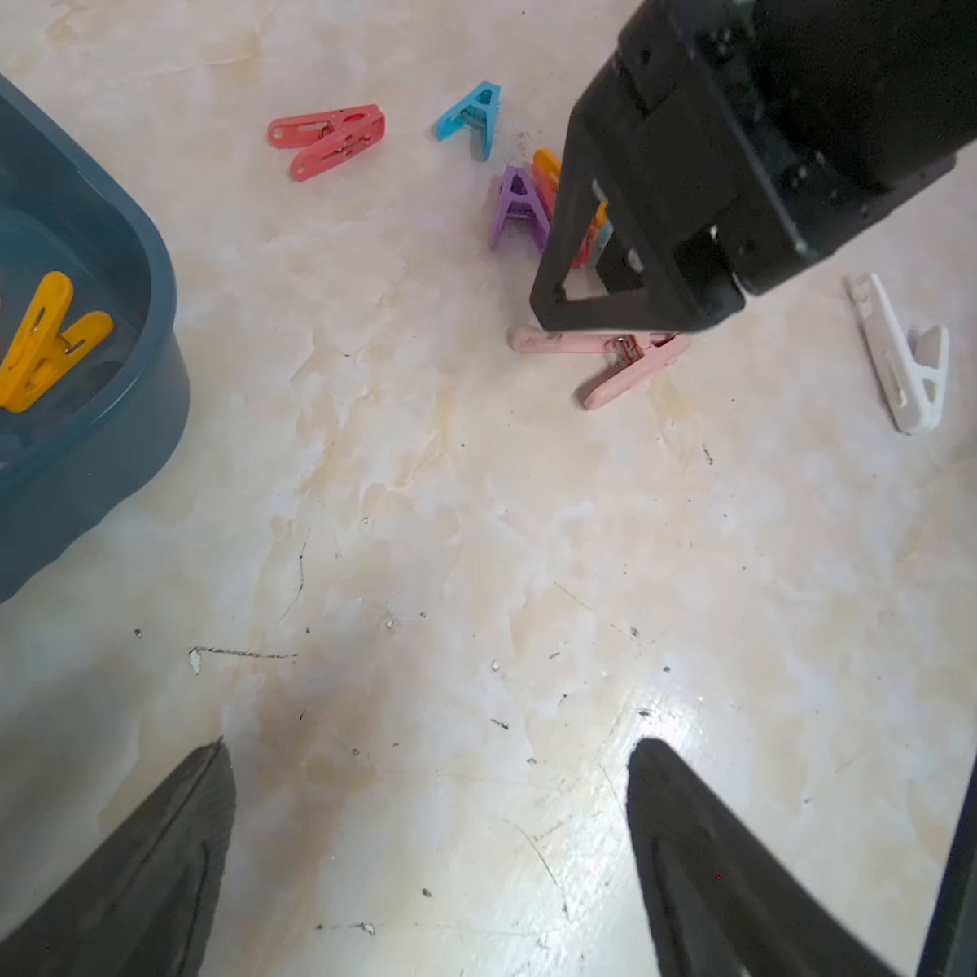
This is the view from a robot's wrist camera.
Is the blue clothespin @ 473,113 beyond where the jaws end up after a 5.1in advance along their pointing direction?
Yes.
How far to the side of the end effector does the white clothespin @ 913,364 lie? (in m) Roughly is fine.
In the left-right direction, the white clothespin @ 913,364 is displaced from the claw by 0.23m right.
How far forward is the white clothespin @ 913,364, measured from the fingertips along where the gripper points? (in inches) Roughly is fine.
The white clothespin @ 913,364 lies ahead of the gripper tips, along the gripper axis, by 7in.
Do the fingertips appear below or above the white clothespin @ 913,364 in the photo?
The fingertips appear below the white clothespin @ 913,364 in the photo.
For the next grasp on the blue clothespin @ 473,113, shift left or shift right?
To grasp the blue clothespin @ 473,113, the jaws have to slide right.
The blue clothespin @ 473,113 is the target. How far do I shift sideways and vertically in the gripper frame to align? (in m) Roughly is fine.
Aligning the claw with the blue clothespin @ 473,113 in the gripper's own frame takes 0.03m right and 0.12m up.
